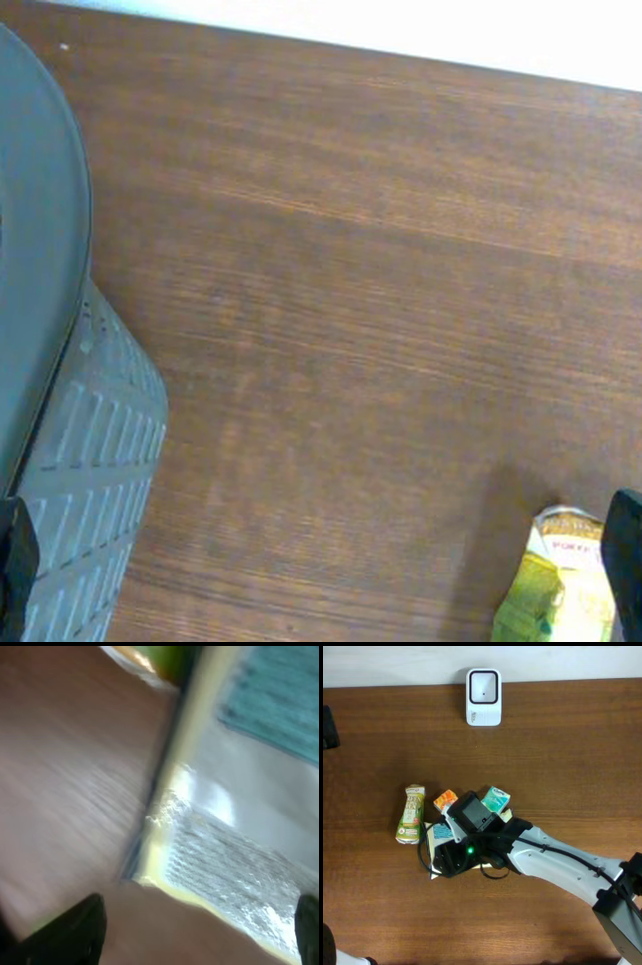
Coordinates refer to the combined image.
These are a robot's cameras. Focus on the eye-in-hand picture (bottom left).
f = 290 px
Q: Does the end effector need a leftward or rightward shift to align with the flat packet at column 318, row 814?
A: Right.
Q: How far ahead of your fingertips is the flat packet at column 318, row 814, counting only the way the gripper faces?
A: Approx. 0.04 m.
